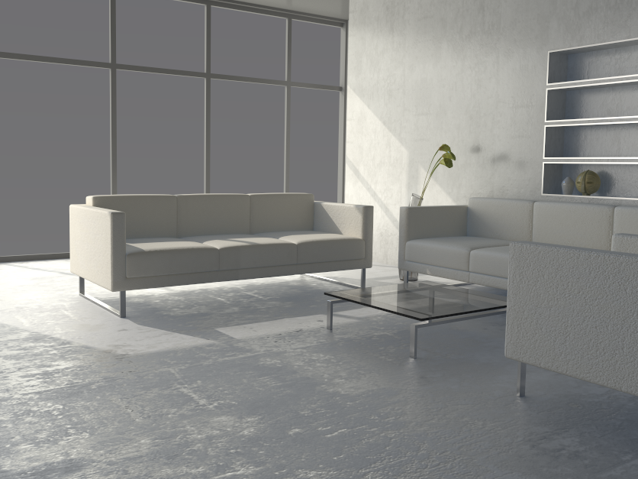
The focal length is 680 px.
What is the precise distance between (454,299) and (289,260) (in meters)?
1.25

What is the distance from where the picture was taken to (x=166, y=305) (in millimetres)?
4123

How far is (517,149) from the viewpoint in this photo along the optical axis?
4900mm

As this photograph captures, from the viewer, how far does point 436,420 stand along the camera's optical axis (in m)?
2.34

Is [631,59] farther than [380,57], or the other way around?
[380,57]

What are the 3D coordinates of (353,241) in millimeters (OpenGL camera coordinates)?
(238, -10, -4666)

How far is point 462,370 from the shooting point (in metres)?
2.93

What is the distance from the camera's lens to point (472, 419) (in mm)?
2358

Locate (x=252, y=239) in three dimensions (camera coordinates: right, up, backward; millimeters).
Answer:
(-429, 0, -4389)

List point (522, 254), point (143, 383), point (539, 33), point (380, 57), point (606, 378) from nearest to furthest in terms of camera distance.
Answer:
point (606, 378) → point (522, 254) → point (143, 383) → point (539, 33) → point (380, 57)

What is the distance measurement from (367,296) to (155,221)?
1650 millimetres

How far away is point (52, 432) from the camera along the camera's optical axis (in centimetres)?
215

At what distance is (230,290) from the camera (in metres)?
4.65

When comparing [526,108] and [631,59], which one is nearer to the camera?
[631,59]

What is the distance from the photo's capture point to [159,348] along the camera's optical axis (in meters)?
3.15

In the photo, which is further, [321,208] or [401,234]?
[321,208]

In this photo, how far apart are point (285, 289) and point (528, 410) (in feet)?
8.15

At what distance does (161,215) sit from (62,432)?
2.43 meters

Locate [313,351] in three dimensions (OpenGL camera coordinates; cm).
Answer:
(-3, -52, -317)

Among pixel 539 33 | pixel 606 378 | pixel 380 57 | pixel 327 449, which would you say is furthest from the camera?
pixel 380 57

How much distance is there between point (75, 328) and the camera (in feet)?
11.4

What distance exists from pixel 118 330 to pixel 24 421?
125 cm

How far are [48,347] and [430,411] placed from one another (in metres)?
1.80
